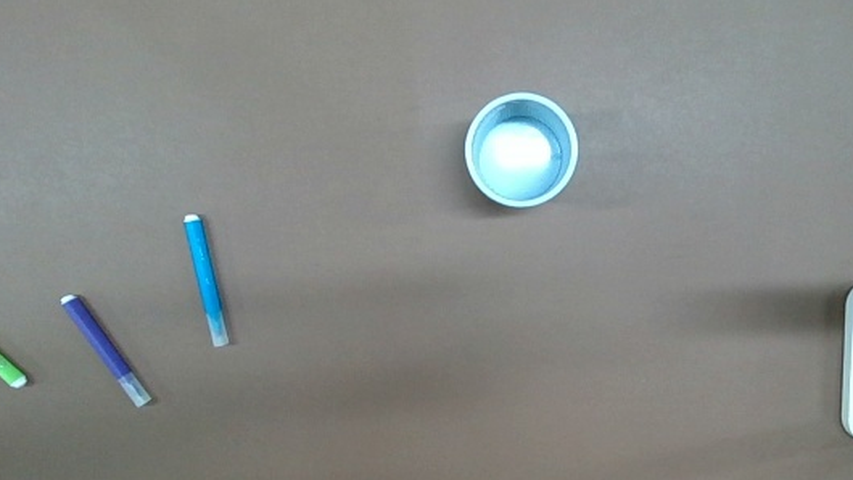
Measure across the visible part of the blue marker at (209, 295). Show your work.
True size ≈ 13.2 cm
Edge pixels: (192, 215), (221, 345)
Size in the image = √((221 − 192)² + (345 − 215)²) = 133 px
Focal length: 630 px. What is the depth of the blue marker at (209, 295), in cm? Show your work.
Distance = focal length × true size ÷ size in the image = 630 × 13.2 ÷ 133 = 62.5 cm
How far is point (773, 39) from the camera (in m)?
0.568
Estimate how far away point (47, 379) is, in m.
0.650
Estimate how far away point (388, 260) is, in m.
0.616
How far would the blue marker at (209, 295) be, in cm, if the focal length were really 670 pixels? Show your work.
Distance = focal length × true size ÷ size in the image = 670 × 13.2 ÷ 133 = 66.5 cm
